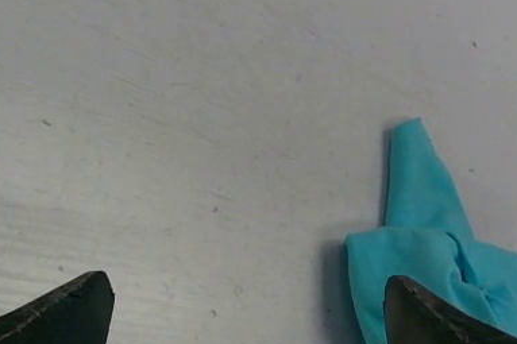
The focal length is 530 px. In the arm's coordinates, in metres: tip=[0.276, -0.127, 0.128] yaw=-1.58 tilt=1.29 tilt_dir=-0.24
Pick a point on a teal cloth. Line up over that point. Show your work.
Teal cloth: at (425, 242)
Going straight down, the gripper lands at: (92, 327)
Offset right in the picture: about 0.171 m
Offset up in the picture: about 0.058 m
Picture right, in the arm's axes = (cos(yaw), sin(yaw)) = (cos(-1.58), sin(-1.58)) = (-0.009, -1.000)
Picture up, in the arm's axes = (-sin(yaw), cos(yaw)) = (1.000, -0.009)
Move = offset right * picture right + offset up * picture up = 0.171 * (-0.009, -1.000) + 0.058 * (1.000, -0.009) = (0.056, -0.172) m
Target = tip + move = (0.276, -0.127) + (0.056, -0.172) = (0.332, -0.299) m
Distance to move = sqrt(0.056^2 + (-0.172)^2) = 0.181 m
Lined up already (within 0.02 m)? 0.181 >= 0.02, so no
